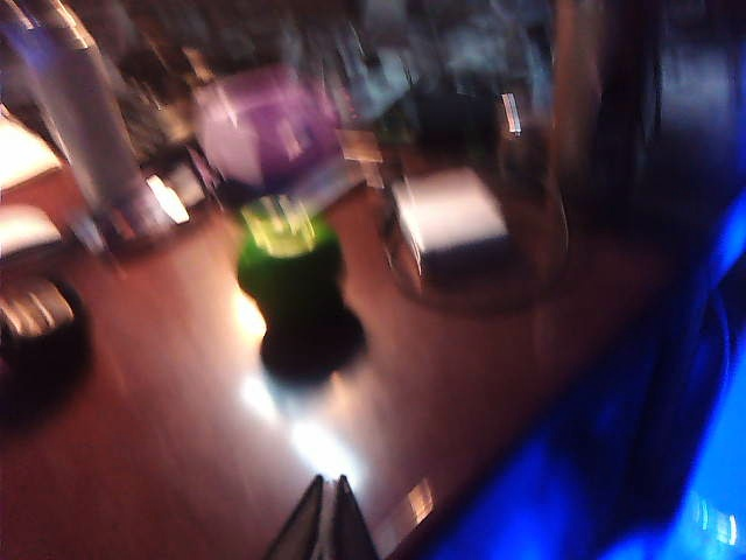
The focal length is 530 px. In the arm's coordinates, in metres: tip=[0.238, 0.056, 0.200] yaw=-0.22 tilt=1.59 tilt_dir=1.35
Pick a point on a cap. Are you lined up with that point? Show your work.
Cap: at (40, 322)
Where the gripper would land, going straight down: below the picture
Gap right in the picture ≈ -0.247 m
Gap up in the picture ≈ 0.237 m
Picture right, in the arm's axes = (cos(yaw), sin(yaw)) = (cos(-0.22), sin(-0.22)) = (0.976, -0.218)
Picture up, in the arm's axes = (-sin(yaw), cos(yaw)) = (0.218, 0.976)
Move = gap right × picture right + gap up × picture up = -0.247 × (0.976, -0.218) + 0.237 × (0.218, 0.976) = (-0.189, 0.285) m
Target = tip + move = (0.238, 0.056) + (-0.189, 0.285) = (0.049, 0.341) m
Distance to move = √((-0.189)² + 0.285²) = 0.342 m
Lined up (within 0.02 m)? 0.342 ≥ 0.02, so no
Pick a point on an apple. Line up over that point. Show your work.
Apple: at (293, 273)
Where the gripper would land, going straight down: below the picture
Gap right in the picture ≈ -0.065 m
Gap up in the picture ≈ 0.248 m
Picture right, in the arm's axes = (cos(yaw), sin(yaw)) = (cos(-0.22), sin(-0.22)) = (0.976, -0.218)
Picture up, in the arm's axes = (-sin(yaw), cos(yaw)) = (0.218, 0.976)
Move = gap right × picture right + gap up × picture up = -0.065 × (0.976, -0.218) + 0.248 × (0.218, 0.976) = (-0.009, 0.256) m
Target = tip + move = (0.238, 0.056) + (-0.009, 0.256) = (0.229, 0.312) m
Distance to move = √((-0.009)² + 0.256²) = 0.256 m
Lined up before moving (within 0.02 m)? 0.256 ≥ 0.02, so no
